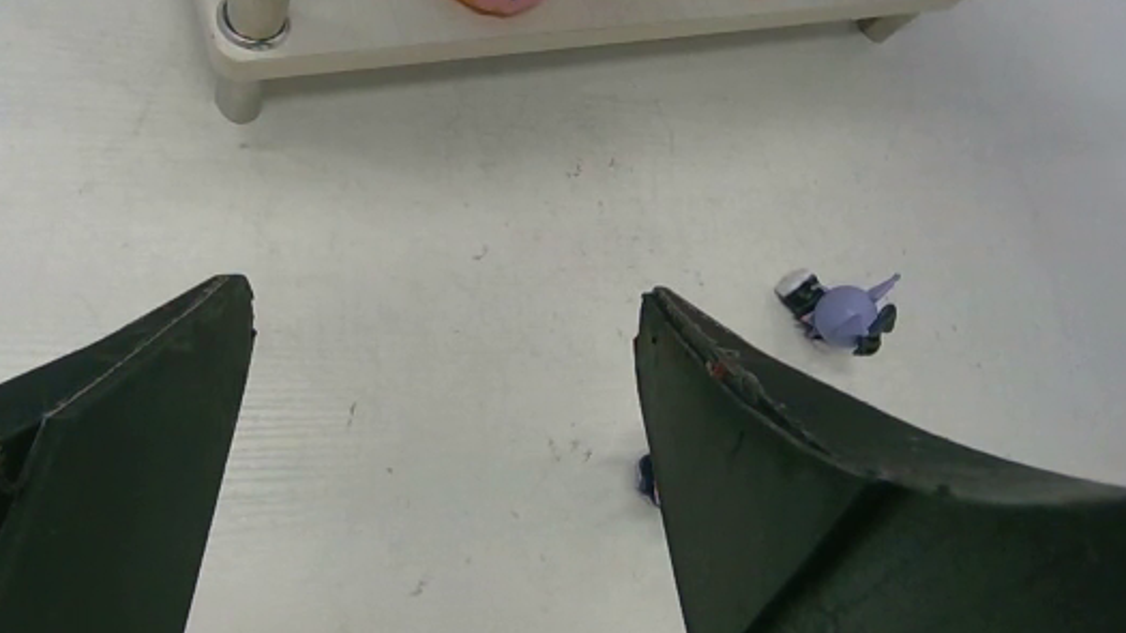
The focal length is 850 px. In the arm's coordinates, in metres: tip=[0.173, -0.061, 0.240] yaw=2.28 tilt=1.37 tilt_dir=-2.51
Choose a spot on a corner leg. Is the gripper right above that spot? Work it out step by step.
Corner leg: at (239, 97)
Where the gripper would land: (265, 484)
Gap right in the picture: about -0.035 m
Gap up in the picture: about 0.163 m
Picture right, in the arm's axes = (cos(yaw), sin(yaw)) = (cos(2.28), sin(2.28)) = (-0.651, 0.759)
Picture up, in the arm's axes = (-sin(yaw), cos(yaw)) = (-0.759, -0.651)
Move = gap right * picture right + gap up * picture up = -0.035 * (-0.651, 0.759) + 0.163 * (-0.759, -0.651) = (-0.101, -0.133) m
Target = tip + move = (0.173, -0.061) + (-0.101, -0.133) = (0.072, -0.194) m
Distance to move = sqrt((-0.101)^2 + (-0.133)^2) = 0.167 m
Lined up (within 0.02 m)? 0.167 >= 0.02, so no
